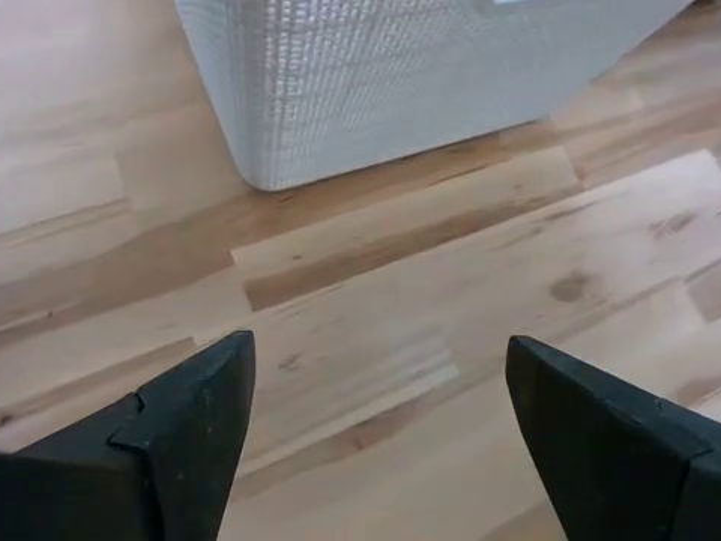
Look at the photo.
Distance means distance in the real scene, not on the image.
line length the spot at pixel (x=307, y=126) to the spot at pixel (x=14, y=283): 197 millimeters.
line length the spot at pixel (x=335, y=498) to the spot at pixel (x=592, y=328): 220 millimeters.
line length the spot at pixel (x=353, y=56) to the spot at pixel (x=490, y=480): 264 millimeters.
